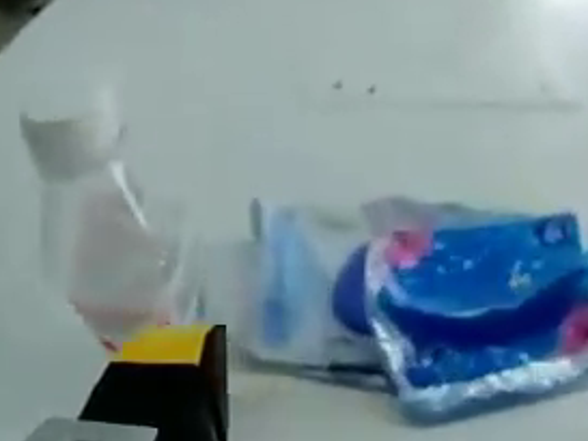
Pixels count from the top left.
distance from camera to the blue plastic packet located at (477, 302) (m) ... 0.225
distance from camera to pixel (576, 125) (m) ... 0.389
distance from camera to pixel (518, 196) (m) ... 0.329
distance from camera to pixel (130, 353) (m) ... 0.103
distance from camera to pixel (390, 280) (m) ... 0.237
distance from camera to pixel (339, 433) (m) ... 0.225
